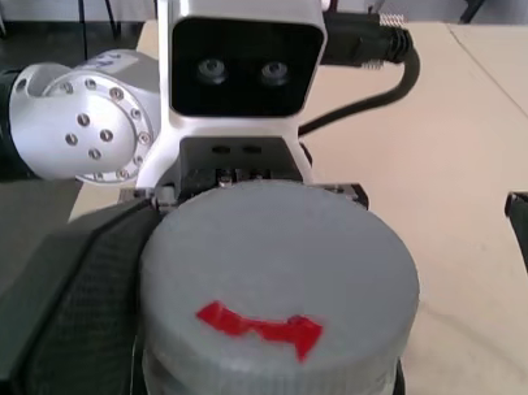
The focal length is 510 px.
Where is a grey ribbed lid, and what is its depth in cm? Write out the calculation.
Pixel: (277, 307)
Endpoints: (142, 293), (418, 293)
Size in pixels = 418 - 142 = 276 px
Actual size ~ 4.3 cm
Distance = focal length * actual size / size in pixels = 510 * 4.3 / 276 = 7.9 cm
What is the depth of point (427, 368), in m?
0.268
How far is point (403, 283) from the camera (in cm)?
8.3
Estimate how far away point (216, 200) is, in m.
0.096
